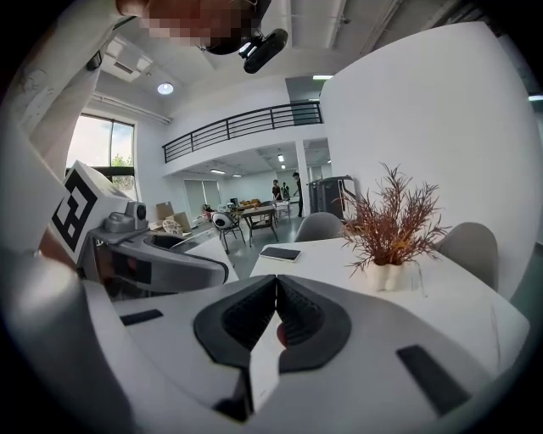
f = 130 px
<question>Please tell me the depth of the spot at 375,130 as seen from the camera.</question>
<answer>1.35 m</answer>
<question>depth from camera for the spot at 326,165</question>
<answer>7.44 m</answer>
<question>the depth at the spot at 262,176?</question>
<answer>6.25 m</answer>
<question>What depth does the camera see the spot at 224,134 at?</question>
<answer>3.76 m</answer>
